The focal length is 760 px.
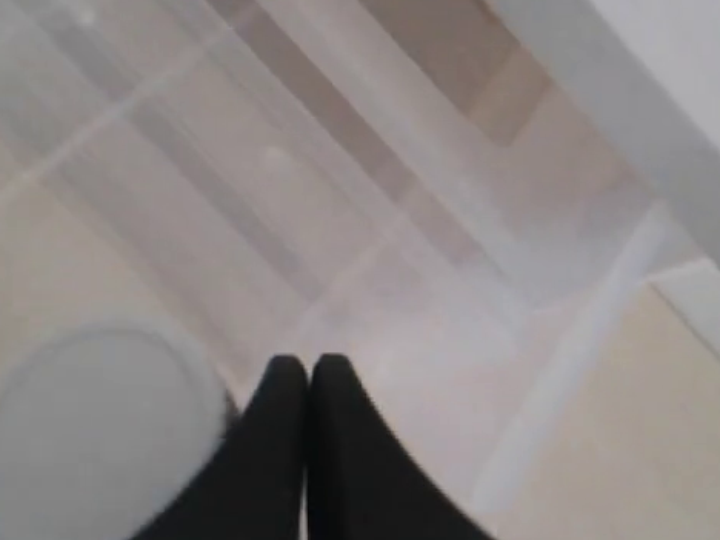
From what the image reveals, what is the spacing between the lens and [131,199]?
1.079 feet

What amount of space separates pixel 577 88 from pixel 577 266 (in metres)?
0.074

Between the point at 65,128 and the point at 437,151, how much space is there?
0.182m

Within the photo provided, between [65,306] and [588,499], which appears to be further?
[588,499]

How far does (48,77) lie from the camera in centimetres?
30.6

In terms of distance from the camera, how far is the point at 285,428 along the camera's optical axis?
94 millimetres

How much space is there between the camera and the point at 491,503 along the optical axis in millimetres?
389

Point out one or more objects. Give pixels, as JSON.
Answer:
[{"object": "bottle", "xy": [91, 445]}]

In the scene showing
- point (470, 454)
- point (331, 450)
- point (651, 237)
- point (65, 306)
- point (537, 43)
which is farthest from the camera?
point (470, 454)

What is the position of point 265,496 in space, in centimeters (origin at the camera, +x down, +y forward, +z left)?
(2.3, 7.9, 1.0)

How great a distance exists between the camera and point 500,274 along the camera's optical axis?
237 millimetres

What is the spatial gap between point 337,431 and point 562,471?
354mm

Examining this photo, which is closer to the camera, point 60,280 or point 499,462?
point 60,280

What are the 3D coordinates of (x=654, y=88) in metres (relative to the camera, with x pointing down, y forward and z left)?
(-0.035, 0.149, -0.057)

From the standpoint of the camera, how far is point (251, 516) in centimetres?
7.5

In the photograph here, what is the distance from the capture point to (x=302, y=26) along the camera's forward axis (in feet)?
0.690

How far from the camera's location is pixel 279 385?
105 mm

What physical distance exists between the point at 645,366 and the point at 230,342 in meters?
0.270
